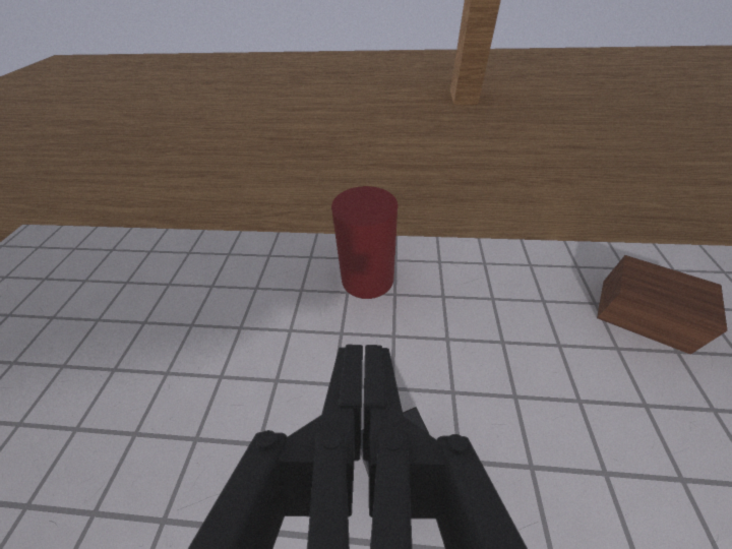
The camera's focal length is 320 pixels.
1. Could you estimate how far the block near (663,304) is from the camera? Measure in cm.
23.8 centimeters.
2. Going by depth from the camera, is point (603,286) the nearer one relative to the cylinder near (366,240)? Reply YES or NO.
NO.
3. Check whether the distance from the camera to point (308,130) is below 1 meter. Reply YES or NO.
NO.
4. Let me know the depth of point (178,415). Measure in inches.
9.0 inches.
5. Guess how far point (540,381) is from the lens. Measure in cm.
23.8 centimeters.
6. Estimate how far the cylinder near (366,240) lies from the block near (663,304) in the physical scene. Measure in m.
0.230 meters.
